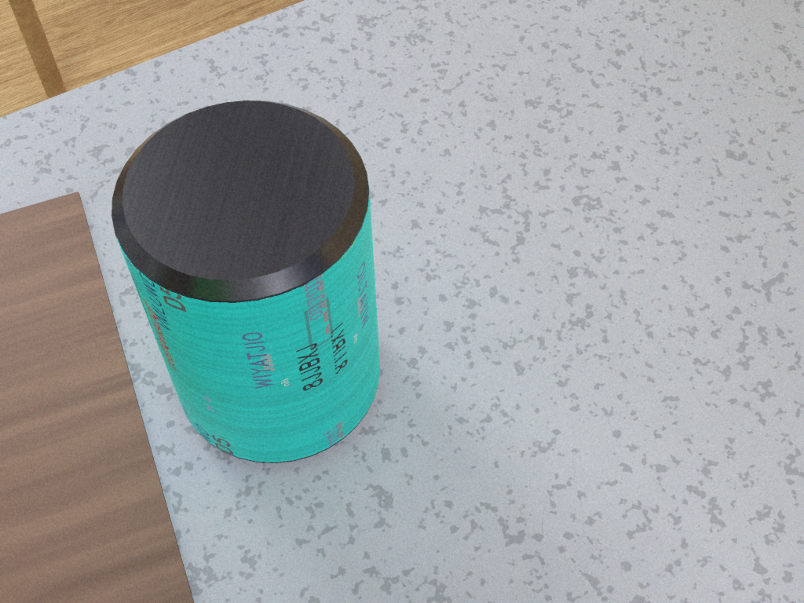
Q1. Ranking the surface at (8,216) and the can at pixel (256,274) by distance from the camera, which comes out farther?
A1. the surface at (8,216)

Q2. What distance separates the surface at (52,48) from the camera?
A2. approximately 156.7 cm

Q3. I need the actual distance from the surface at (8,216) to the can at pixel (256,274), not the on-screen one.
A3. approximately 19.4 cm

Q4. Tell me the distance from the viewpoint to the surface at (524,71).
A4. approximately 48.4 cm

